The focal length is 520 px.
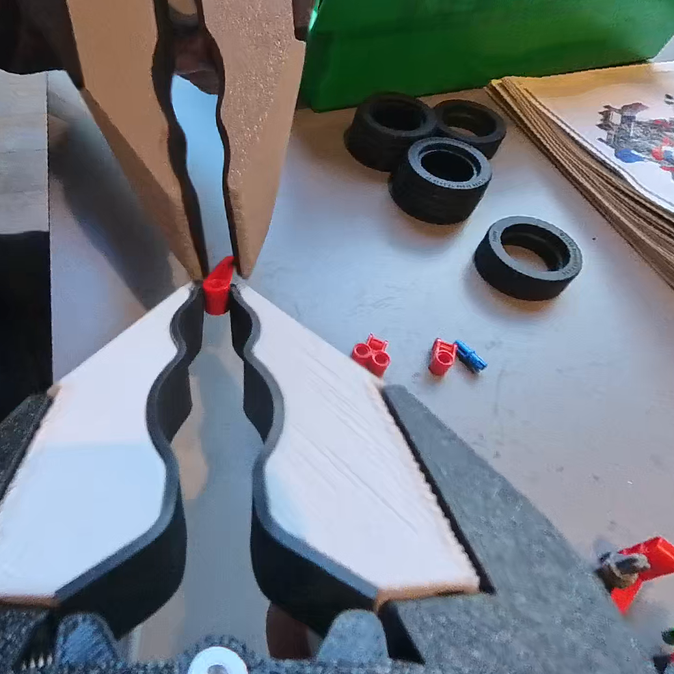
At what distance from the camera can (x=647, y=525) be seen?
0.212 m

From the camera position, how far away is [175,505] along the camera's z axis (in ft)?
0.232

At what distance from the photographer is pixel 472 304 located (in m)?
0.258

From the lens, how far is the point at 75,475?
0.234ft

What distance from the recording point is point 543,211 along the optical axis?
30.9cm

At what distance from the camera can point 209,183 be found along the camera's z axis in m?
0.270

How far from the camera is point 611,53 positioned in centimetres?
40.1

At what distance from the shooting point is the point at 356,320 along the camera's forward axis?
237 millimetres
